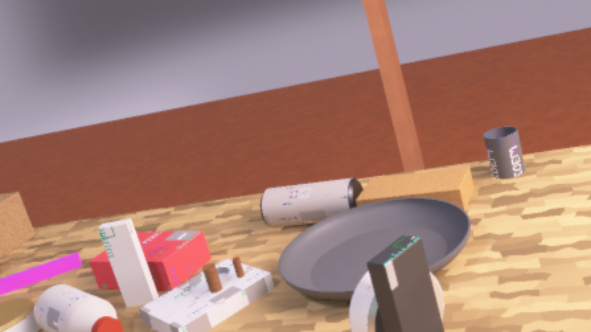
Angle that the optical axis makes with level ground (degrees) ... 17 deg
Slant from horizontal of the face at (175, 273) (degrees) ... 89 deg
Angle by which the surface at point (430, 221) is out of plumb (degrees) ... 65 deg
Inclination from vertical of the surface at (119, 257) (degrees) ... 0 deg
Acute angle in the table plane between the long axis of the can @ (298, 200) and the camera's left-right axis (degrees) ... 22 deg
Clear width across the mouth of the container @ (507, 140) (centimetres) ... 4cm
